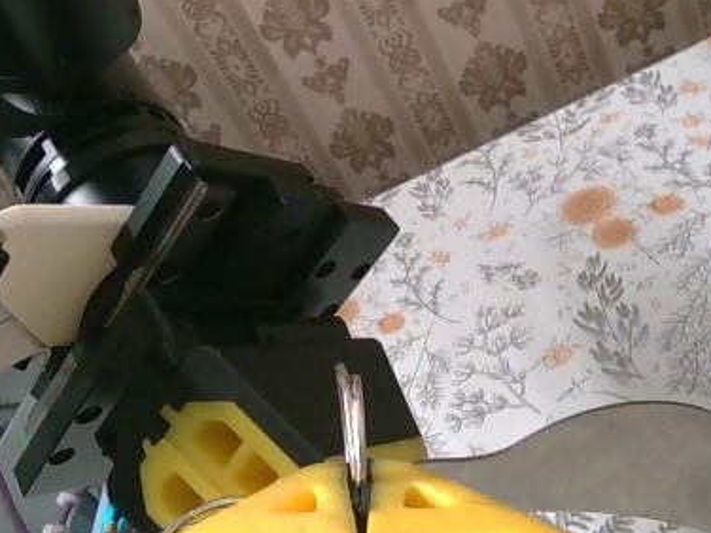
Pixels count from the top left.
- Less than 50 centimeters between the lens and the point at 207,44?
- No.
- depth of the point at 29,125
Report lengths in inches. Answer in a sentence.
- Seen from the camera, the point at 29,125 lies at a depth of 8.0 inches.
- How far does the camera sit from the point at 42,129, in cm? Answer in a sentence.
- From the viewpoint of this photo, the point at 42,129 is 20.6 centimeters away.
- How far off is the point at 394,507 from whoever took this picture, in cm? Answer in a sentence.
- The range from the camera to the point at 394,507 is 8.1 centimeters.
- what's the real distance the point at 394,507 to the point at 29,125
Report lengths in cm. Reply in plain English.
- Straight-line distance, the point at 394,507 to the point at 29,125: 17.0 centimeters.
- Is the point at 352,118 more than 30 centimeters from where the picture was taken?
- Yes.
